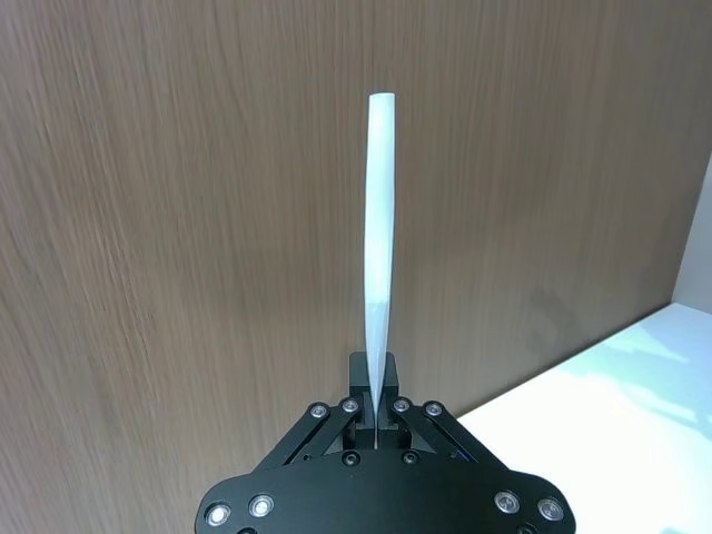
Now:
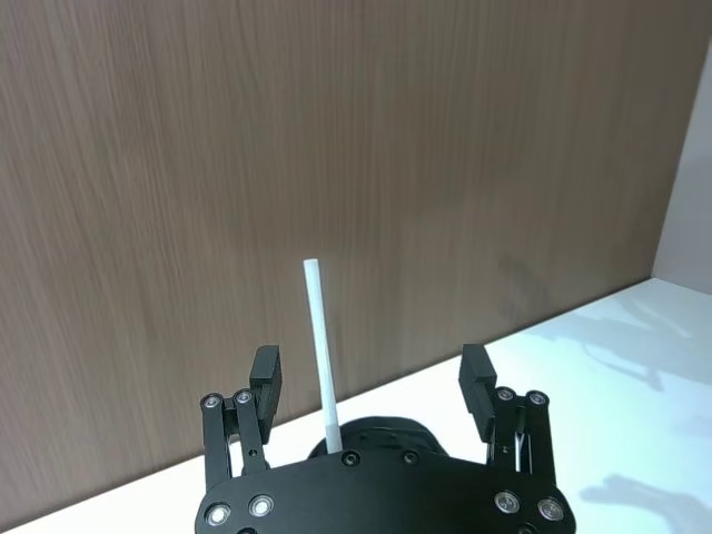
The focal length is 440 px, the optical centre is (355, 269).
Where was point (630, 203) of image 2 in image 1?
[658, 223]
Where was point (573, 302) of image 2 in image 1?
[597, 333]
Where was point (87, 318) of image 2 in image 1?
[24, 422]
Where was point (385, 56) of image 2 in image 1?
[399, 72]
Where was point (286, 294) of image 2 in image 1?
[282, 362]
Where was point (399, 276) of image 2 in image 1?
[415, 327]
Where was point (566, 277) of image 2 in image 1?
[592, 308]
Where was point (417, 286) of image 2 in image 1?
[434, 336]
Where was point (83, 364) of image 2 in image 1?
[22, 478]
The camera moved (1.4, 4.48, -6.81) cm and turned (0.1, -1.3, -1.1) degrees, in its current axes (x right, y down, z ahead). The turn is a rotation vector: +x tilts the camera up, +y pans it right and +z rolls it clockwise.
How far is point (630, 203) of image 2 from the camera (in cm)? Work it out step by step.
In image 1: (658, 223)
Lens distortion: small
With the camera's turn undone = (658, 223) rotated by (-0.1, 1.3, 1.1) degrees = (674, 229)
Disparity in x = 674 - 630 = 44 px
Pixels from centre = 674 - 355 = 319 px
Depth = (focal length · move right - pixels from centre · move ahead) / disparity = (440 · 1.4 - 319 · (-6.81)) / 44 = (616 - (-2172.39)) / 44 = 2788.39 / 44 = 63.4 cm
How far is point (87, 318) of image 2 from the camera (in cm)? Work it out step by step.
In image 1: (24, 422)
Lens distortion: small
With the camera's turn undone = (24, 422) rotated by (-0.1, 1.3, 1.1) degrees = (36, 414)
Disparity in y = 414 - 318 = 96 px
Pixels from centre = 414 - 269 = 145 px
Depth = (focal length · move down - pixels from centre · move ahead) / disparity = (440 · 4.48 - 145 · (-6.81)) / 96 = (1971.2 - (-987.45)) / 96 = 2958.65 / 96 = 30.8 cm
